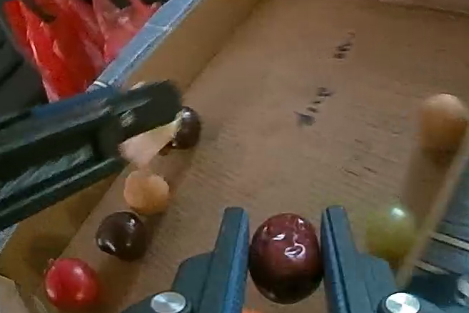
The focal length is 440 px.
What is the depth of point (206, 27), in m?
0.30
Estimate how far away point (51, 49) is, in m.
0.88
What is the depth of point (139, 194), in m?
0.23
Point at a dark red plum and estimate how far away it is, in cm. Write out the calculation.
Pixel: (285, 257)
Edge pixels: (279, 213), (289, 304)
Apparent span = sqrt((289 - 279)**2 + (304 - 213)**2) = 92 px
Real span ~ 2.3 cm
Distance from the camera = focal length * real span / apparent span = 440 * 2.3 / 92 = 11.0 cm
